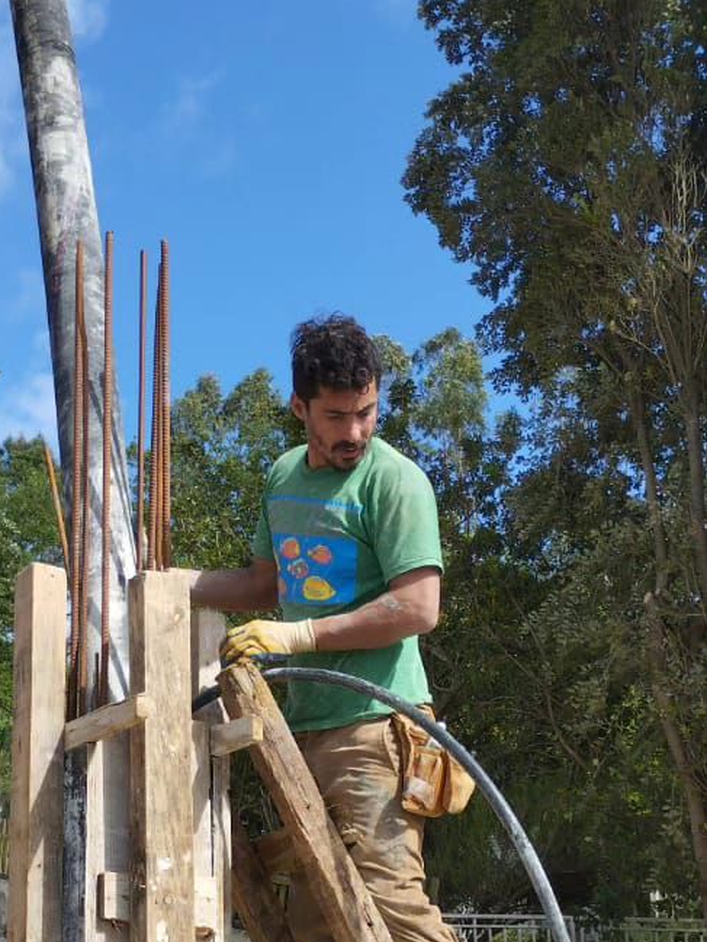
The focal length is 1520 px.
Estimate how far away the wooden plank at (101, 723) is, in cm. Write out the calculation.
Endpoints: (63, 741), (149, 704)
Real span ≈ 18.6 cm
Apparent span = √((149 − 63)² + (741 − 704)²) = 94 px
Distance from the camera = focal length × real span ÷ apparent span = 1520 × 18.6 ÷ 94 = 300.8 cm
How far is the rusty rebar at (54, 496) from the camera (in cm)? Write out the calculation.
Endpoints: (45, 442), (68, 560)
Real span ≈ 29.1 cm
Apparent span = √((68 − 45)² + (560 − 442)²) = 120 px
Distance from the camera = focal length × real span ÷ apparent span = 1520 × 29.1 ÷ 120 = 368.6 cm
